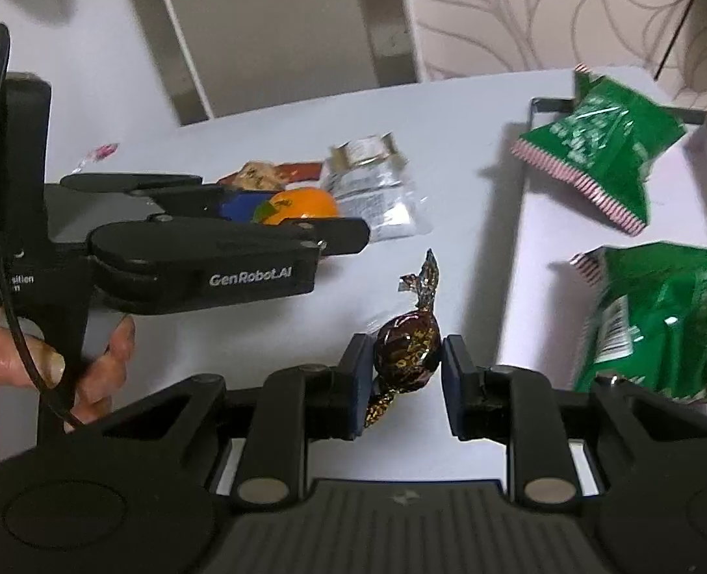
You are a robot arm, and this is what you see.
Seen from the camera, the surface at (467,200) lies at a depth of 14.7 inches.
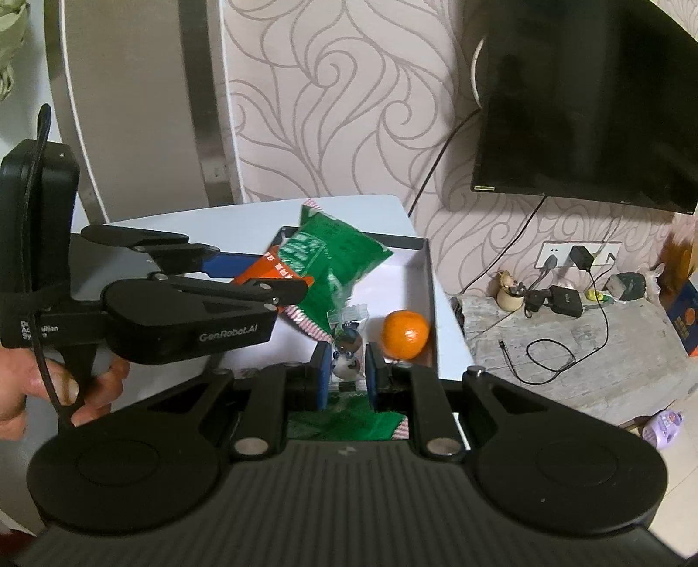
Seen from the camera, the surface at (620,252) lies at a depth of 29.9 inches.
